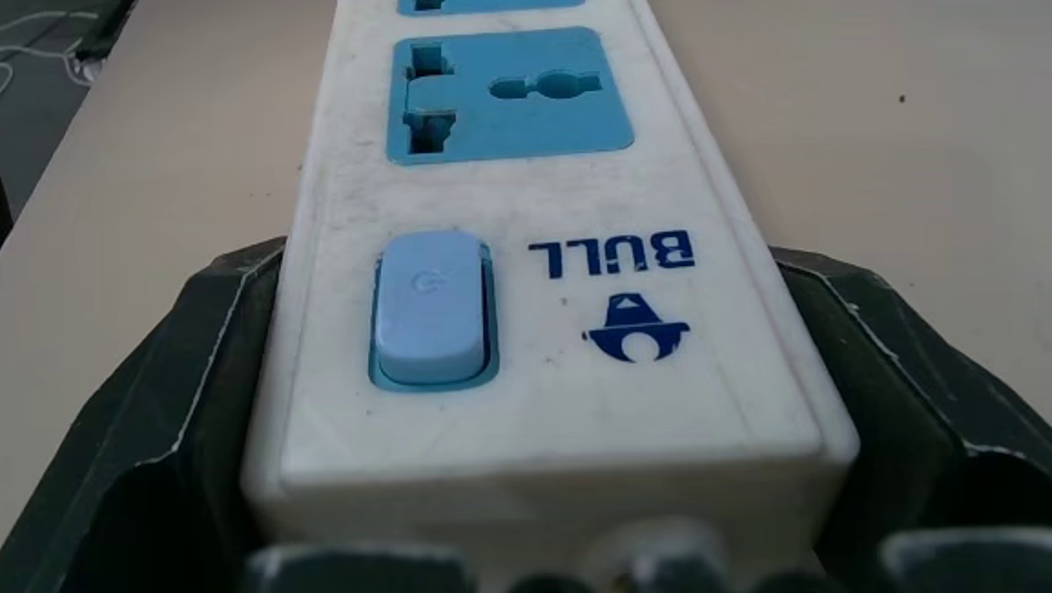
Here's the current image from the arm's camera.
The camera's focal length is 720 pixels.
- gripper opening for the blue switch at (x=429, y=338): 1 cm
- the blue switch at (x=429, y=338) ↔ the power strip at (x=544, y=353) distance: 1 cm
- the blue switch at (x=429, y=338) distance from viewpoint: 7 cm
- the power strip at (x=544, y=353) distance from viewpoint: 7 cm
